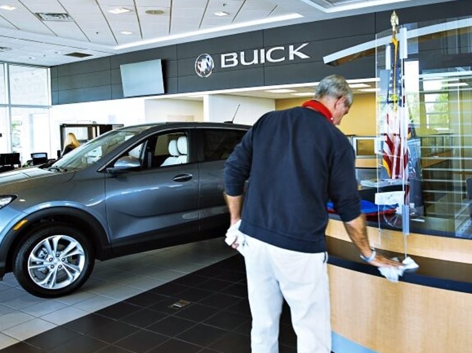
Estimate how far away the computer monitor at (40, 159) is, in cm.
1042.2
